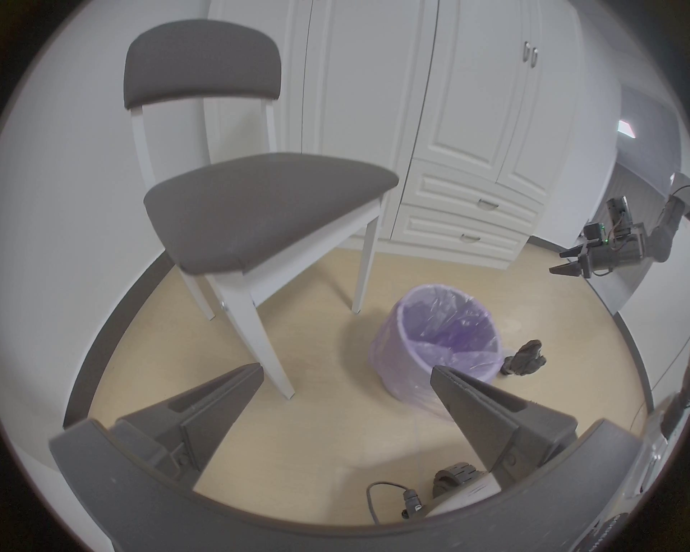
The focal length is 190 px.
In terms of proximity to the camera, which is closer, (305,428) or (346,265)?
(305,428)

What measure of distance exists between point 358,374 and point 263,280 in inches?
16.01

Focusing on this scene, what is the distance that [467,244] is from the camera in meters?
0.821

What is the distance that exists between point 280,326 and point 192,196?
1.488 ft

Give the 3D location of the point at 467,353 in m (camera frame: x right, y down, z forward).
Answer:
(0.214, 0.134, 0.273)

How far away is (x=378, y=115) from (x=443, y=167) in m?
0.305

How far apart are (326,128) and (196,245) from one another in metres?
0.650

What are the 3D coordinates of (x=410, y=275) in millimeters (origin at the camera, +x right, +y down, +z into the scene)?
(293, -7, 794)

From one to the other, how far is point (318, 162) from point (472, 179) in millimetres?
659

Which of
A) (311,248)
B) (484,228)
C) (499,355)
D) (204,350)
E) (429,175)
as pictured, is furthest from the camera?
(484,228)

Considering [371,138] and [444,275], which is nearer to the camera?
[371,138]

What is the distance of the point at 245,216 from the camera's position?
0.134 metres

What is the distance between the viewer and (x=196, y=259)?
0.105 m

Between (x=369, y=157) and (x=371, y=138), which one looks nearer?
(x=371, y=138)

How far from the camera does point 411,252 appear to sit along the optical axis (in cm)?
88.6

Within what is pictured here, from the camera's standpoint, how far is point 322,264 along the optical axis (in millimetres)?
800

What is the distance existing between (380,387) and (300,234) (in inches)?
17.96

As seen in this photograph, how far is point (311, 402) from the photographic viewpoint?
15.76 inches

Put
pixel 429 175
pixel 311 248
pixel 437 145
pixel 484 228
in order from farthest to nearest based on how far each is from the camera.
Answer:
pixel 484 228
pixel 429 175
pixel 437 145
pixel 311 248

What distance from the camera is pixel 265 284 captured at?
0.180 metres

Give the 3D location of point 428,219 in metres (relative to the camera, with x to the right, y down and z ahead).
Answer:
(0.368, -0.252, 0.750)

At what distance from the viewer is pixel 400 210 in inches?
28.95

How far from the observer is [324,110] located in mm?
491
